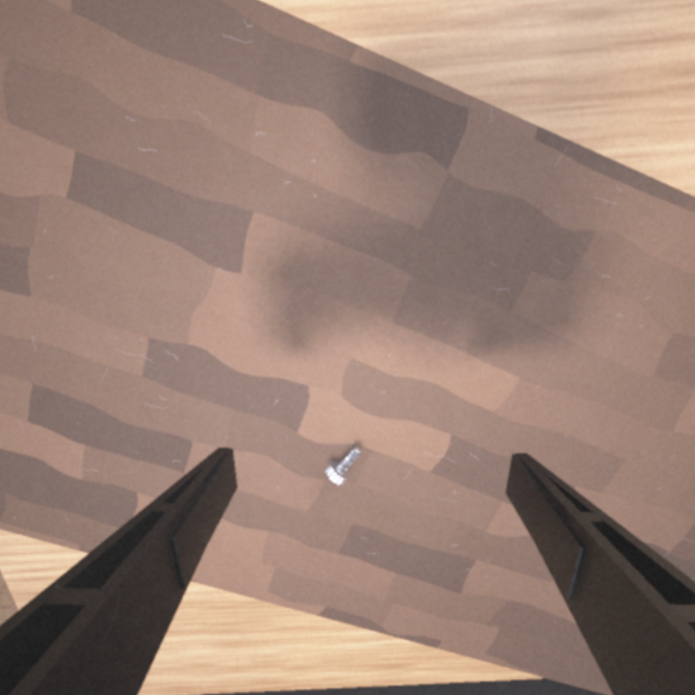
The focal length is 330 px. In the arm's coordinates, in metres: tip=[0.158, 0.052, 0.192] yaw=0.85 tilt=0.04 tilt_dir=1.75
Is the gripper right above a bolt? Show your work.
Bolt: at (339, 467)
Spot straight below the gripper: (363, 371)
Gap right in the image ≈ -0.014 m
Gap up in the image ≈ -0.060 m
Image right, in the arm's axes = (cos(yaw), sin(yaw)) = (cos(0.85), sin(0.85)) = (0.660, 0.751)
Image up, in the arm's axes = (-sin(yaw), cos(yaw)) = (-0.751, 0.660)
Move = gap right × image right + gap up × image up = -0.014 × (0.660, 0.751) + (-0.060) × (-0.751, 0.660) = (0.036, -0.050) m
New position = tip + move = (0.158, 0.052) + (0.036, -0.050) = (0.194, 0.002) m
Distance to move = √(0.036² + (-0.050)²) = 0.062 m
Lined up (within 0.02 m)? 0.062 ≥ 0.02, so no
